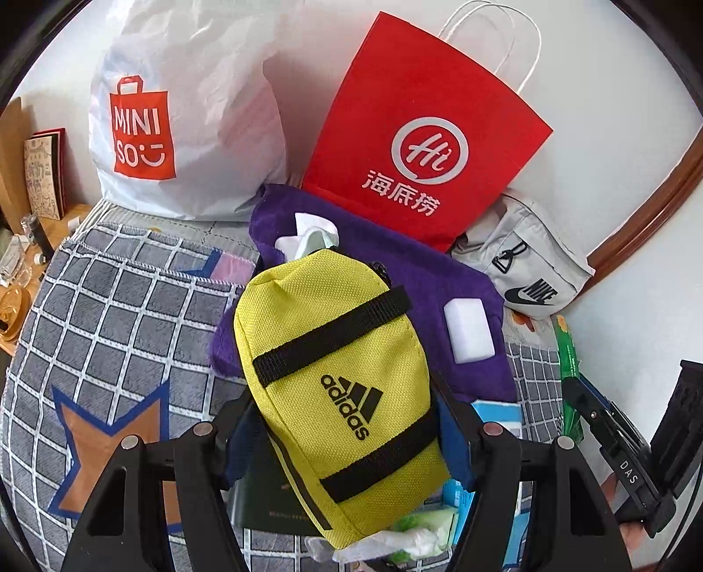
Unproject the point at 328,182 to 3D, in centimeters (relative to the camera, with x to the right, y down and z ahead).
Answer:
(-2.2, -14.7, 30.0)

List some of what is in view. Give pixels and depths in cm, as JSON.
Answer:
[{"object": "white plastic shopping bag", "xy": [185, 110], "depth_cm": 13.3}, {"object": "yellow pouch", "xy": [338, 396], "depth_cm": 9.0}, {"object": "grey checked blanket", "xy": [114, 308], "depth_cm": 18.8}, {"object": "white sponge block", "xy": [468, 330], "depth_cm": 31.6}]

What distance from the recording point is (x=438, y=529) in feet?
0.60

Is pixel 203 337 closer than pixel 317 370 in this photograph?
No

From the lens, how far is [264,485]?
134mm

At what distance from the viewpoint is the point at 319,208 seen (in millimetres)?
314

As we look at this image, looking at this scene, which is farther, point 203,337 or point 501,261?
point 501,261

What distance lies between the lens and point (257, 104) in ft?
0.58

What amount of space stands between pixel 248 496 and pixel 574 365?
255 millimetres

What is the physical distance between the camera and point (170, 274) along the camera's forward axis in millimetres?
230

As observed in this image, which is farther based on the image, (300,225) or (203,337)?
(300,225)

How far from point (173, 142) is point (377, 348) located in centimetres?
21.9

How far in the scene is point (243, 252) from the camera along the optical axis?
0.28m

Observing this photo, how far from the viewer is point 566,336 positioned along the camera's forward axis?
0.533ft

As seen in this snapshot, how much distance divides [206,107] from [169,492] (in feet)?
0.97

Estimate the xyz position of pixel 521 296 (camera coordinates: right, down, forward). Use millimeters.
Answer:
(308, -17, 407)

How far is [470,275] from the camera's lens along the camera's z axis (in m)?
0.38

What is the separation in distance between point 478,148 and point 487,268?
0.21 m
